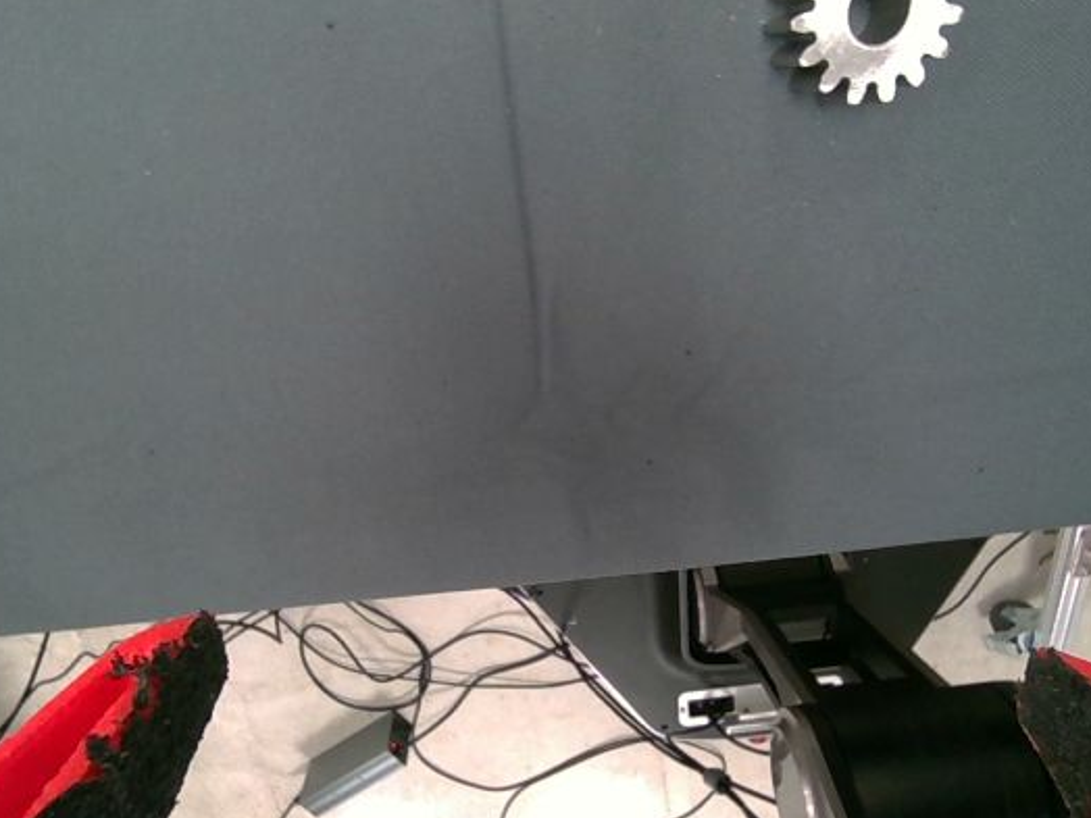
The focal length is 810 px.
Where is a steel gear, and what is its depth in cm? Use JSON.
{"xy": [858, 61], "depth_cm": 19.3}
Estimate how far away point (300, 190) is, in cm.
22.2
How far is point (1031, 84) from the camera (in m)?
0.220
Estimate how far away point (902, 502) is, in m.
0.275
